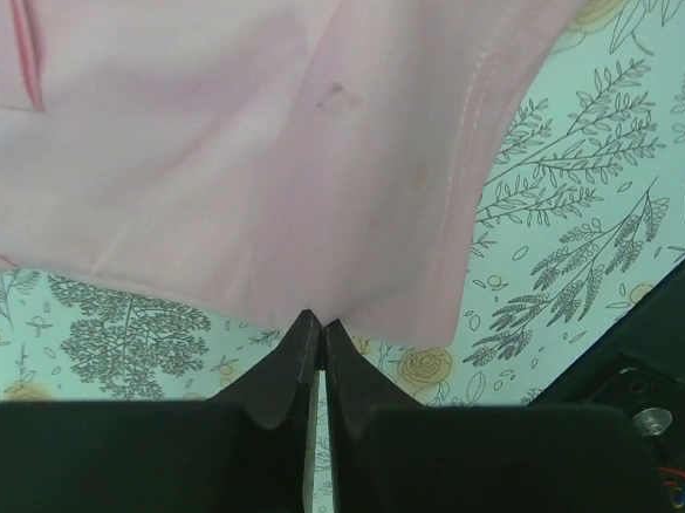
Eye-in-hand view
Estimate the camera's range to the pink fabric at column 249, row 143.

The camera is 17.9 centimeters from the pink fabric at column 249, row 143.

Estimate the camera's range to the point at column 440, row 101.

The camera is 16.8 centimeters from the point at column 440, row 101.

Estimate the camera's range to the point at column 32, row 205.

The camera is 18.9 centimeters from the point at column 32, row 205.

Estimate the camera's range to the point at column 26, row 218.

The camera is 19.0 centimeters from the point at column 26, row 218.

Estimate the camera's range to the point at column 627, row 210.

The camera is 19.4 centimeters from the point at column 627, row 210.

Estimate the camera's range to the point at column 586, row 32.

The camera is 16.4 centimeters from the point at column 586, row 32.

